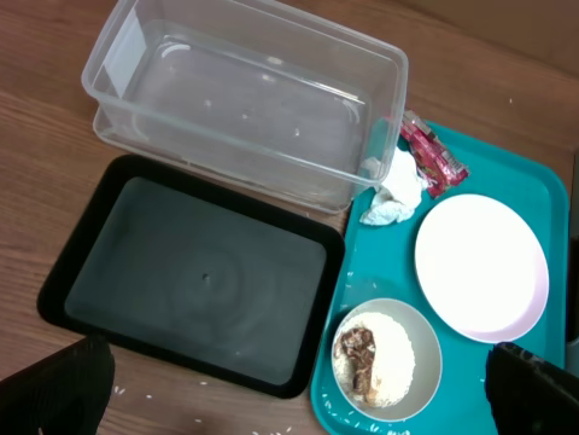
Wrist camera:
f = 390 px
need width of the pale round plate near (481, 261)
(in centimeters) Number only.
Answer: 18.7
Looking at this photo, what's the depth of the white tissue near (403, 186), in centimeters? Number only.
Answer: 47.9
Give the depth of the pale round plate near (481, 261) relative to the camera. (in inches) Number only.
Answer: 20.0
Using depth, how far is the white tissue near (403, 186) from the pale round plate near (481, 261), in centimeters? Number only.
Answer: 14.7
